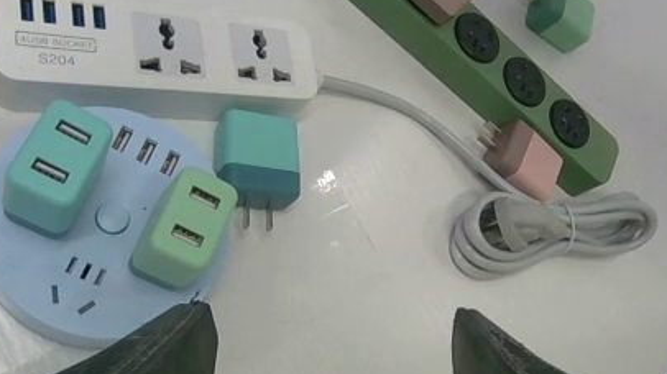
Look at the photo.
Q: How long is the teal plug seen at (53, 173) from one end to the other?
a: 5.1 centimetres
b: 7.1 centimetres
A: a: 5.1 centimetres
Q: How far off is the white power strip seen at (82, 50) from whoever took this picture?
a: 29.4 centimetres
b: 6.3 centimetres
c: 10.5 centimetres
d: 17.6 centimetres
A: a: 29.4 centimetres
Q: Give me the depth of the green power strip seen at (465, 51).
a: 41.2 centimetres
b: 83.5 centimetres
c: 169.2 centimetres
d: 20.4 centimetres
A: a: 41.2 centimetres
Q: Depth estimate for the teal plug seen at (53, 173), please.
a: 13.3 centimetres
b: 23.3 centimetres
A: b: 23.3 centimetres
